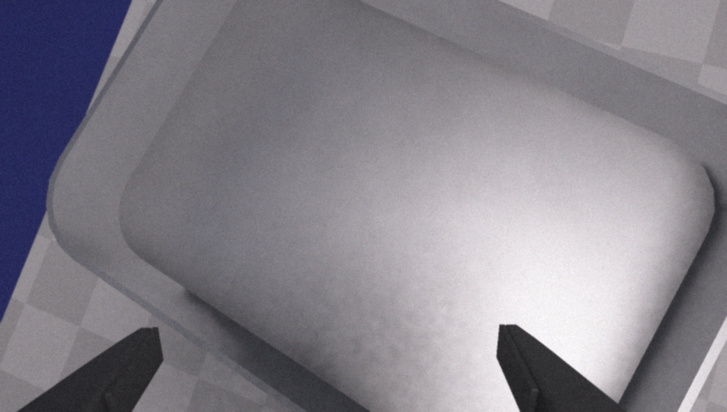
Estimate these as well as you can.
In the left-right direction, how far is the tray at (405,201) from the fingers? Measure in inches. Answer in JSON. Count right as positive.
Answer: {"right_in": 1.3}
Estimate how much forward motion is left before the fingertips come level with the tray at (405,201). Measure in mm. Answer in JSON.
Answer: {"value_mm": 99}
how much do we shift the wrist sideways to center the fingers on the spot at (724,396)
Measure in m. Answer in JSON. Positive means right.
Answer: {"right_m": 0.166}
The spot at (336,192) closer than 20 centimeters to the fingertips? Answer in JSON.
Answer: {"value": true}
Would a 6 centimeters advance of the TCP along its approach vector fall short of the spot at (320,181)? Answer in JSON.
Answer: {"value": true}
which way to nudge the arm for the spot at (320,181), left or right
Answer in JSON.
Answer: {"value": "left"}
